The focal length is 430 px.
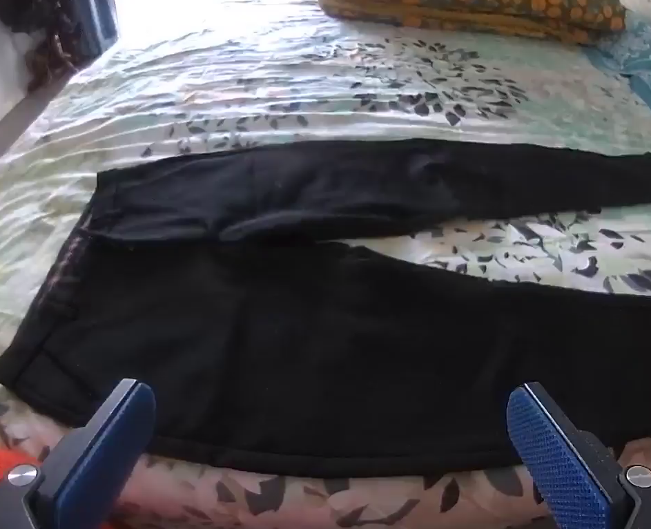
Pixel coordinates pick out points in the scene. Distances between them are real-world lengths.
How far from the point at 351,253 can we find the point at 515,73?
748 millimetres

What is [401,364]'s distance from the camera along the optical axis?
338 millimetres

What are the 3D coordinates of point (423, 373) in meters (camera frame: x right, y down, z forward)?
(0.079, 0.089, 0.333)

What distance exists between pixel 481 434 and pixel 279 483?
15.6 cm

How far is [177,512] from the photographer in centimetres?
27.1

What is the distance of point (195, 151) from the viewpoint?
0.593 meters

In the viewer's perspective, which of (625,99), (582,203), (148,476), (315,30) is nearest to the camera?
(148,476)

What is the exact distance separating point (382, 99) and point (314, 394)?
56.2cm

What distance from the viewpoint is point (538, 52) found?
0.961m

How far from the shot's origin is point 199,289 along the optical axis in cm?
38.5

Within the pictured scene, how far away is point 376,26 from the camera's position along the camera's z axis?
104.1cm

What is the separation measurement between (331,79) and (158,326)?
1.971 ft

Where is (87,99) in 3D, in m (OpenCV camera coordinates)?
(-0.521, -0.360, 0.776)

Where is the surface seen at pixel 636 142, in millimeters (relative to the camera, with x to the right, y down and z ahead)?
(615, -241, 655)

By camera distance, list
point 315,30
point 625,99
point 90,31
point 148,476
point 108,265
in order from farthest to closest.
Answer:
point 90,31
point 315,30
point 625,99
point 108,265
point 148,476

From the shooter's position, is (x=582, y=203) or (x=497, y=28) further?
(x=497, y=28)

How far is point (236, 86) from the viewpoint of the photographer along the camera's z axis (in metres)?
0.749

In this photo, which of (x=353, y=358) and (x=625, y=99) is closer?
(x=353, y=358)

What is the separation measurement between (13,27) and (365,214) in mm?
2542

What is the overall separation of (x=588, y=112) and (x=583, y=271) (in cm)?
52.3

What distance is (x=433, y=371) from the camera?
334mm

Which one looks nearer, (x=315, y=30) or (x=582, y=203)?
(x=582, y=203)

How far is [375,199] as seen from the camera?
48.7 cm
